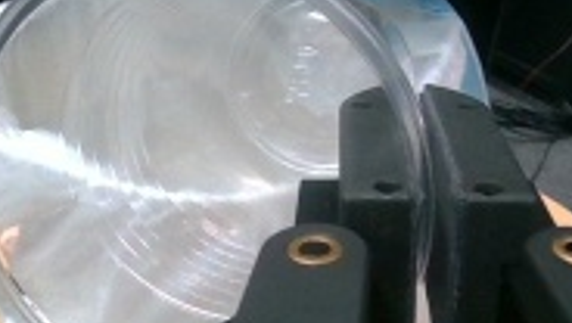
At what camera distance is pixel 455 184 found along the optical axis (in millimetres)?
80

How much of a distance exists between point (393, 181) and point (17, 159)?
9.8 centimetres

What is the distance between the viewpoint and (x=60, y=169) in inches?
5.86

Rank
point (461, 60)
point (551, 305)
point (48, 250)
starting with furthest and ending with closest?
point (461, 60)
point (48, 250)
point (551, 305)

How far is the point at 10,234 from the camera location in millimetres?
143

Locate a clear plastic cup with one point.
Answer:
(147, 147)

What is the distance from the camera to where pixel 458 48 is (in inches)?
10.95

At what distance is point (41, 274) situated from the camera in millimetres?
142

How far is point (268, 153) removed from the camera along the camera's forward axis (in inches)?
5.64

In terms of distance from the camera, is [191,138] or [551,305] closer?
[551,305]

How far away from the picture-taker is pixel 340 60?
0.471 feet

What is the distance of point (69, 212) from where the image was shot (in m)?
0.145

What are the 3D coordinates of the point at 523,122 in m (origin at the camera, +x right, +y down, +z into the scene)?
(0.620, -0.102, 1.710)

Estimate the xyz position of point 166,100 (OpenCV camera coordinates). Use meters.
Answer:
(-0.026, -0.014, 0.152)

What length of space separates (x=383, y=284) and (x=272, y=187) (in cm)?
6.0

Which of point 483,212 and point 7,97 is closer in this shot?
point 483,212

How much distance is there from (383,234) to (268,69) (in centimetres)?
7.5

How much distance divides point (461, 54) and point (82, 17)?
0.173 meters
